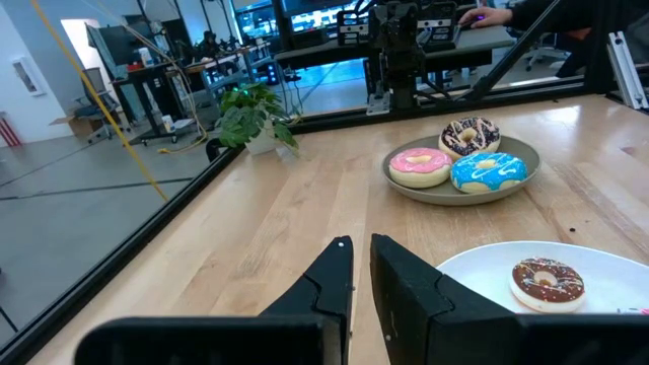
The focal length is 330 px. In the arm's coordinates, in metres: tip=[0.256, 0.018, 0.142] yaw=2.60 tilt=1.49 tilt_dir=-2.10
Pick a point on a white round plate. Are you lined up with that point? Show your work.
White round plate: pixel (614, 275)
Going straight down, the gripper lands: below the picture
Gap right in the picture ~ 0.187 m
Gap up in the picture ~ 0.107 m
Picture right, in the arm's axes = (cos(yaw), sin(yaw)) = (cos(2.60), sin(2.60)) = (-0.857, 0.516)
Picture up, in the arm's axes = (-sin(yaw), cos(yaw)) = (-0.516, -0.857)
Move = gap right * picture right + gap up * picture up = 0.187 * (-0.857, 0.516) + 0.107 * (-0.516, -0.857) = (-0.215, 0.005) m
Target = tip + move = (0.256, 0.018) + (-0.215, 0.005) = (0.041, 0.023) m
Length of the move = sqrt((-0.215)**2 + 0.005**2) = 0.215 m
Lined up (within 0.02 m)? 0.215 >= 0.02, so no
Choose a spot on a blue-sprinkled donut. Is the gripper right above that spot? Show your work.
Blue-sprinkled donut: pixel (485, 171)
Going straight down, the gripper lands: below the picture
Gap right in the picture ~ 0.155 m
Gap up in the picture ~ 0.264 m
Picture right, in the arm's axes = (cos(yaw), sin(yaw)) = (cos(2.60), sin(2.60)) = (-0.857, 0.516)
Picture up, in the arm's axes = (-sin(yaw), cos(yaw)) = (-0.516, -0.857)
Move = gap right * picture right + gap up * picture up = 0.155 * (-0.857, 0.516) + 0.264 * (-0.516, -0.857) = (-0.269, -0.146) m
Target = tip + move = (0.256, 0.018) + (-0.269, -0.146) = (-0.013, -0.128) m
Length of the move = sqrt((-0.269)**2 + (-0.146)**2) = 0.306 m
Lined up (within 0.02 m)? 0.306 >= 0.02, so no
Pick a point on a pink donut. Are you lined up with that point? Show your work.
Pink donut: pixel (404, 162)
Going straight down, the gripper lands: below the picture
Gap right in the picture ~ 0.075 m
Gap up in the picture ~ 0.332 m
Picture right, in the arm's axes = (cos(yaw), sin(yaw)) = (cos(2.60), sin(2.60)) = (-0.857, 0.516)
Picture up, in the arm's axes = (-sin(yaw), cos(yaw)) = (-0.516, -0.857)
Move = gap right * picture right + gap up * picture up = 0.075 * (-0.857, 0.516) + 0.332 * (-0.516, -0.857) = (-0.236, -0.246) m
Target = tip + move = (0.256, 0.018) + (-0.236, -0.246) = (0.020, -0.228) m
Length of the move = sqrt((-0.236)**2 + (-0.246)**2) = 0.341 m
Lined up (within 0.02 m)? 0.341 >= 0.02, so no
